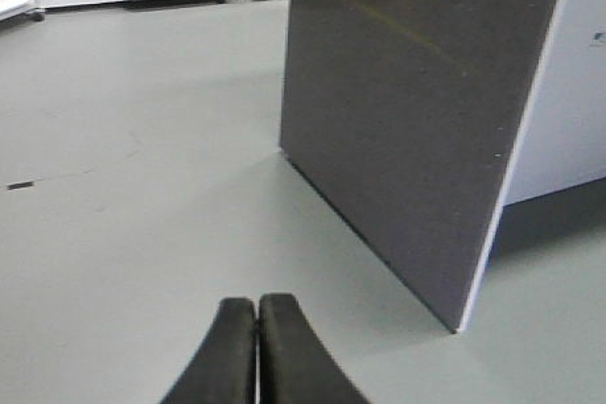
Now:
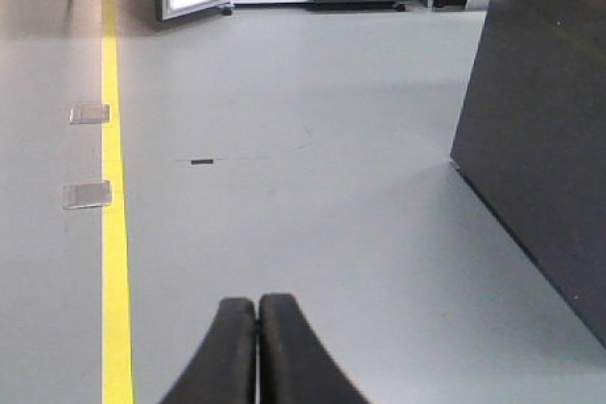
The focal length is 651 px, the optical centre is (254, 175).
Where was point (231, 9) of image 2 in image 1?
[42, 15]
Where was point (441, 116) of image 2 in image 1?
[267, 106]
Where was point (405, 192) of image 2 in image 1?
[238, 188]
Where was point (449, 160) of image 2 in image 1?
[279, 150]
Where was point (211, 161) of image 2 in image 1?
[31, 183]
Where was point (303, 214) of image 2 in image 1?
[135, 227]
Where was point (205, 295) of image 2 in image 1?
[34, 336]
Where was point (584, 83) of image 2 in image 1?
[383, 65]
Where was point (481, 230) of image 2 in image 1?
[313, 216]
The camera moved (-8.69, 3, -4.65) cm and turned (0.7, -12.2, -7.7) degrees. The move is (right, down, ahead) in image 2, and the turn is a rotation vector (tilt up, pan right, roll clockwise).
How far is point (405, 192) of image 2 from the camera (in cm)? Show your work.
Match in image 1: (238, 188)
Lens distortion: small
Corrected for the turn = (238, 188) rotated by (-0.7, 12.2, 7.7) degrees = (375, 203)
Parallax in x = 375 − 405 = -30 px
Pixels from centre = 375 − 254 = 121 px
Depth = (focal length × move right − pixels from centre × move ahead) / parallax = (651 × (-8.69) − 121 × (-4.65)) / (-30) = (-5657.19 − (-562.65)) / (-30) = -5094.54 / (-30) = 169.8 cm
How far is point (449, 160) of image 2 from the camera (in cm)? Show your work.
Match in image 1: (279, 150)
Lens distortion: small
Corrected for the turn = (279, 150) rotated by (-0.7, 12.2, 7.7) degrees = (423, 171)
Parallax in x = 423 − 449 = -26 px
Pixels from centre = 423 − 254 = 169 px
Depth = (focal length × move right − pixels from centre × move ahead) / parallax = (651 × (-8.69) − 169 × (-4.65)) / (-26) = (-5657.19 − (-785.85)) / (-26) = -4871.34 / (-26) = 187.4 cm
